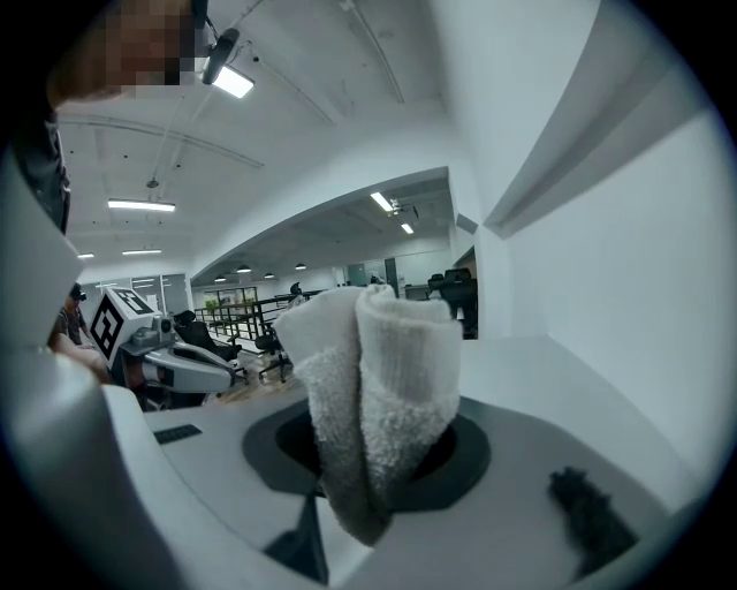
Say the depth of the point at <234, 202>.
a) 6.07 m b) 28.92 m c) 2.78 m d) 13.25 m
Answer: c) 2.78 m
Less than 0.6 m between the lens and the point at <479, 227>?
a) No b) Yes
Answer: a) No
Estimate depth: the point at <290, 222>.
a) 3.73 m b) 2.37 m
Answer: b) 2.37 m
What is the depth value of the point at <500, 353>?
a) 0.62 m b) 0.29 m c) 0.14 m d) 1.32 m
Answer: a) 0.62 m
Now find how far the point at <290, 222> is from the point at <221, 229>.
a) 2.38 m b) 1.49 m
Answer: a) 2.38 m
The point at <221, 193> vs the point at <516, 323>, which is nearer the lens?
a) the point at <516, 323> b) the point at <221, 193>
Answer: a) the point at <516, 323>
